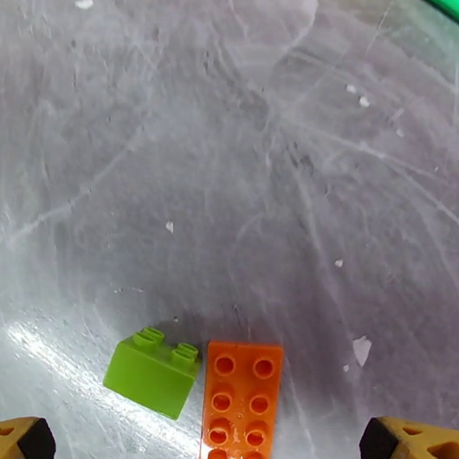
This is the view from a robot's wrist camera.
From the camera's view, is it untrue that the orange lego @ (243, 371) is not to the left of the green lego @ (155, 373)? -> no
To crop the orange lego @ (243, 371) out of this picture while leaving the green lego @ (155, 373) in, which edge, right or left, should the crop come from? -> right
